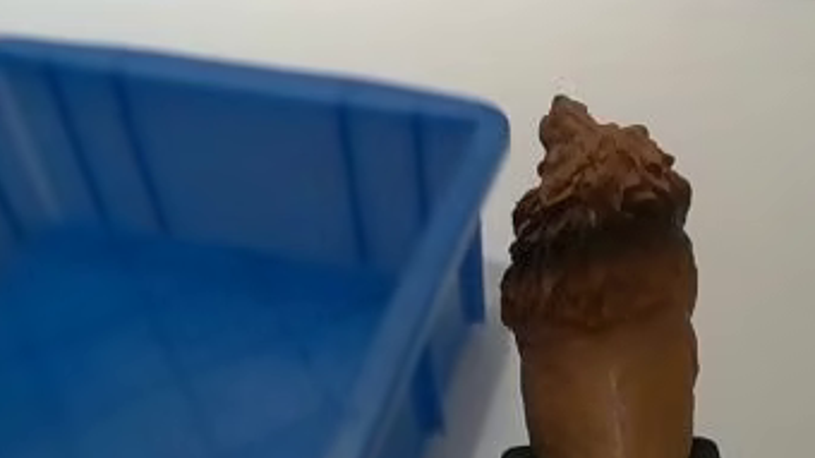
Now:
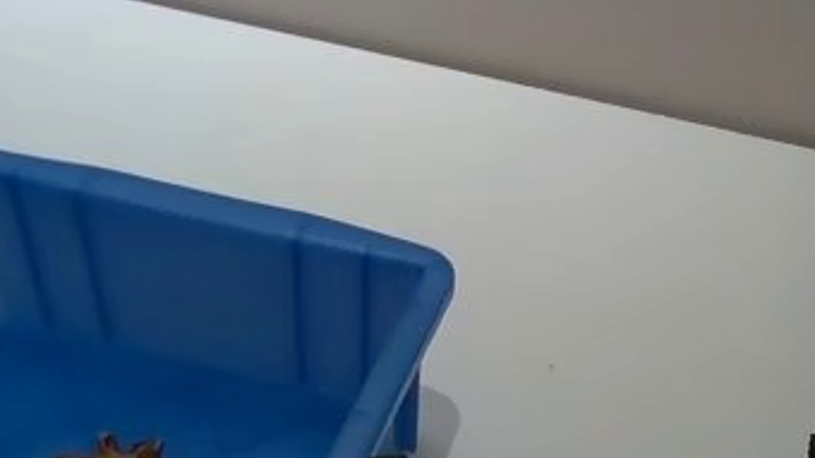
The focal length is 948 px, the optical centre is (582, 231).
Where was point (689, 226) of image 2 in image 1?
[753, 89]
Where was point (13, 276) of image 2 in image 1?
[61, 173]
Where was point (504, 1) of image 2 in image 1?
out of view
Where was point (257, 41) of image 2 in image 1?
out of view
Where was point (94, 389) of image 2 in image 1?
[153, 282]
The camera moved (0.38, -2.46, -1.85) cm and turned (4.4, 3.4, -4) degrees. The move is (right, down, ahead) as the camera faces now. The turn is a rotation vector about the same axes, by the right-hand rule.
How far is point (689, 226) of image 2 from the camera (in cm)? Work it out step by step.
In image 1: (753, 89)
Lens distortion: small
Without the rotation = (753, 89) rotated by (-4.4, -3.4, 4) degrees = (701, 174)
Shift in y = 174 - 226 = -52 px
Pixels from centre = 174 - 231 = -57 px
Depth = (focal length × move down - pixels from centre × move ahead) / shift = (948 × (-2.46) - (-57) × (-1.85)) / (-52) = (-2332.08 - 105.45) / (-52) = -2437.53 / (-52) = 46.9 cm
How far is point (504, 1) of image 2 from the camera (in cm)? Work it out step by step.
In image 1: out of view, so can't triangulate
Estimated depth ≈ 53.0 cm
